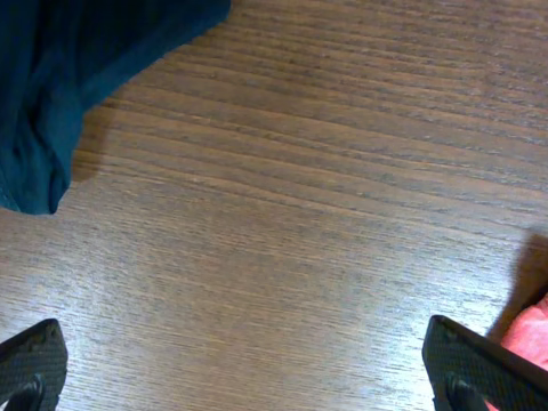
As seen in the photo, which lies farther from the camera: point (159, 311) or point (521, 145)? point (159, 311)
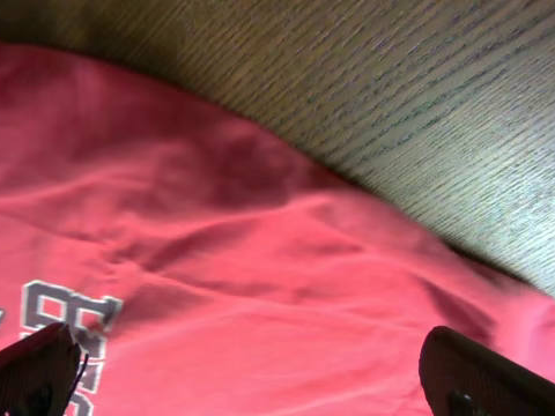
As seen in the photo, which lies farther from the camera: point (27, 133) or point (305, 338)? point (305, 338)
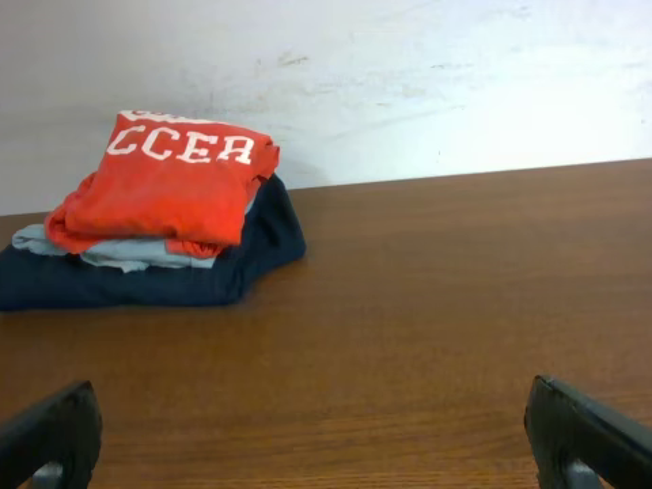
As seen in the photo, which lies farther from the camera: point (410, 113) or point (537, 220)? point (410, 113)
